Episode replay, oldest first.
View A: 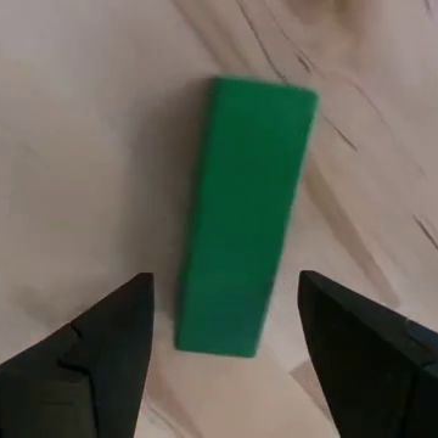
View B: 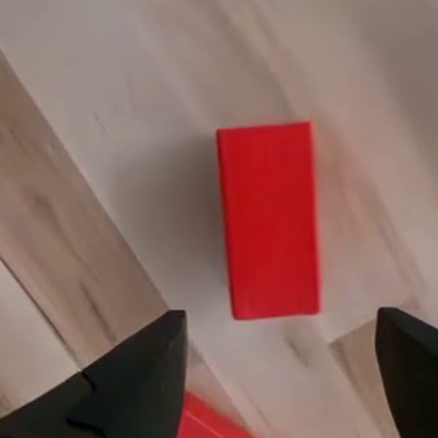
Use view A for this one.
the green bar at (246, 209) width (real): 0.027 m
